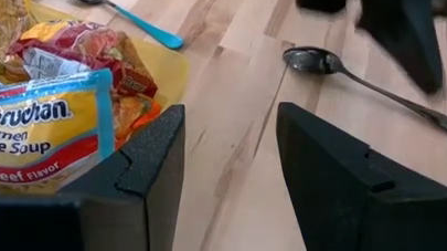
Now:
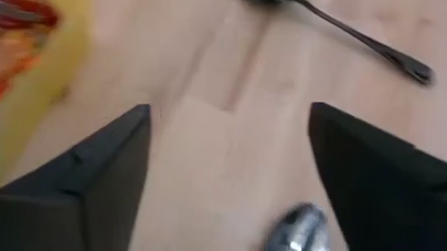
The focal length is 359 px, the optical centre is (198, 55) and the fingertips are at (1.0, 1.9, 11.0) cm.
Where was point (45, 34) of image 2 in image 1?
[149, 101]
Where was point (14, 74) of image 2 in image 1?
[131, 131]
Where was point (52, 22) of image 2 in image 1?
[152, 91]
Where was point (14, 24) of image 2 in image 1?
[127, 93]
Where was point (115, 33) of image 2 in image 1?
[196, 101]
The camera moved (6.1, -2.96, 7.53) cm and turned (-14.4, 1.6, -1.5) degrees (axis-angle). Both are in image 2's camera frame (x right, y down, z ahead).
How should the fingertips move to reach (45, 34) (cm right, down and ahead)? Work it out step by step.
Match in image 1: (149, 101)
Lens distortion: small
With the camera's turn undone = (149, 101) rotated by (14.4, -1.6, 1.5) degrees = (139, 9)
Parallax in x = 139 - 45 = 94 px
Pixels from centre = 139 - 198 = -59 px
Depth = (focal length * move right - pixels from centre * move ahead) / parallax = (359 * 6.1 - (-59) * 7.53) / 94 = (2189.9 - (-444.27)) / 94 = 2634.17 / 94 = 28.0 cm
Right of the camera = (x - centre x) * depth / focal length = (45 - 198) * 28.0 / 359 = -11.9 cm
Down from the camera = (y - centre y) * depth / focal length = (34 - 55) * 28.0 / 359 = -1.6 cm
From the fingertips = (right, down, depth) - fingertips = (-11.9, -1.6, 28.0) - (1.0, 1.9, 11.0) = (-12.9, -3.5, 17.0) cm
Would the fingertips close on that exact spot? no
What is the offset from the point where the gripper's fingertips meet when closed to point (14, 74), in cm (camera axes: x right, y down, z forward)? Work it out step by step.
Match in image 1: (131, 131)
Lens distortion: small
With the camera's turn undone = (131, 131) rotated by (14.4, -1.6, 1.5) degrees = (121, 38)
Parallax in x = 121 - 14 = 107 px
Pixels from centre = 121 - 198 = -77 px
Depth = (focal length * move right - pixels from centre * move ahead) / parallax = (359 * 6.1 - (-77) * 7.53) / 107 = (2189.9 - (-579.81)) / 107 = 2769.71 / 107 = 25.9 cm
Right of the camera = (x - centre x) * depth / focal length = (14 - 198) * 25.9 / 359 = -13.3 cm
Down from the camera = (y - centre y) * depth / focal length = (74 - 55) * 25.9 / 359 = 1.4 cm
From the fingertips = (right, down, depth) - fingertips = (-13.3, 1.4, 25.9) - (1.0, 1.9, 11.0) = (-14.3, -0.5, 14.9) cm
Would the fingertips close on that exact spot? no
